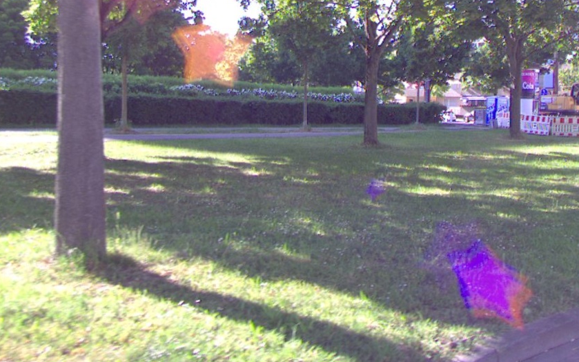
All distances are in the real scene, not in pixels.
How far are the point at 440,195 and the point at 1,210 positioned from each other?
6059 millimetres

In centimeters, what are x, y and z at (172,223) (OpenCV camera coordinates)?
(-131, 44, 778)

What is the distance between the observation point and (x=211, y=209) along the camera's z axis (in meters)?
8.79

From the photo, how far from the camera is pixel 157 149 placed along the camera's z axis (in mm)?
18382

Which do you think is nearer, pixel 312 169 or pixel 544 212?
pixel 544 212

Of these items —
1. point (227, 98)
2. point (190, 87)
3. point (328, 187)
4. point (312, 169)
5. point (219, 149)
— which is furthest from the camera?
point (190, 87)

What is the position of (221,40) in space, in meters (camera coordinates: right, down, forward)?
(-5.27, -10.43, 51.92)

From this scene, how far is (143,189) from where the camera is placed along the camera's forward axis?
1051 cm

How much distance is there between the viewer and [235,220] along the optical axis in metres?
8.02

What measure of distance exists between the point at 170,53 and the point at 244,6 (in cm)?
2562

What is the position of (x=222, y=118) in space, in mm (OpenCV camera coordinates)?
(-3266, -2964, 33203)

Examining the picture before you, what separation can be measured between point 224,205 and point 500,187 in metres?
5.08

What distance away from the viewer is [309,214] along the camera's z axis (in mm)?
8592

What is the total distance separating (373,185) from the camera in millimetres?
11788

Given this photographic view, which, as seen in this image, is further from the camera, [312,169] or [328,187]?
[312,169]

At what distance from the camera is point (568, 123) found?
3695 centimetres

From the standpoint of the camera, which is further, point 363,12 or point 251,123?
point 251,123

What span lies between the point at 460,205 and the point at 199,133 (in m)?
17.0

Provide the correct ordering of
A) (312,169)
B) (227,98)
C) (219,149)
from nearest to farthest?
(312,169) < (219,149) < (227,98)

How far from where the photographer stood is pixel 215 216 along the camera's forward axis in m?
8.31

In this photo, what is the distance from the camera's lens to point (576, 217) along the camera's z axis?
8404 millimetres

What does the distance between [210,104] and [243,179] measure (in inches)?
808

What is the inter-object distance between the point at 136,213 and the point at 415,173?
7072mm
